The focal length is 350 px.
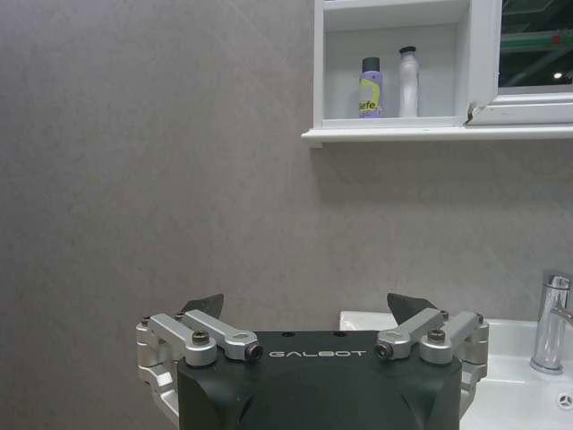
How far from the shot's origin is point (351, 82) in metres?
0.754

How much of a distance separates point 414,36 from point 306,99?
256mm

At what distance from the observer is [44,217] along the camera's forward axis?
913mm

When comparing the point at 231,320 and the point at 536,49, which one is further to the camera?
the point at 231,320

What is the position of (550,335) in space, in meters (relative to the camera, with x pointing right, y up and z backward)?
(0.487, -0.216, -0.647)

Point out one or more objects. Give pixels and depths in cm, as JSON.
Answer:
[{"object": "dark cap", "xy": [408, 49], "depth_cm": 67.8}, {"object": "yellow label", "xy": [372, 88], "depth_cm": 67.0}]

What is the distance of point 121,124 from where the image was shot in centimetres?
85.8

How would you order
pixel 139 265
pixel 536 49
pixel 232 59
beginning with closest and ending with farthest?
pixel 536 49
pixel 232 59
pixel 139 265

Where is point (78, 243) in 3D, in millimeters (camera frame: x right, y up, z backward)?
(-546, -61, -902)

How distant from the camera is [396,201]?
2.474ft

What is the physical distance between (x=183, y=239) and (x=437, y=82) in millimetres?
668

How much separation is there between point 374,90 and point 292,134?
0.668 ft

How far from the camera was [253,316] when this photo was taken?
2.734ft

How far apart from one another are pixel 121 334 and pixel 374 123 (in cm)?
80.1

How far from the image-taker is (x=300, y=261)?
80.2cm

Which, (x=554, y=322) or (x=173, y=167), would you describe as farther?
(x=173, y=167)

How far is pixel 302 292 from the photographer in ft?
2.648

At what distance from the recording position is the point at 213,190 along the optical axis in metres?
0.829
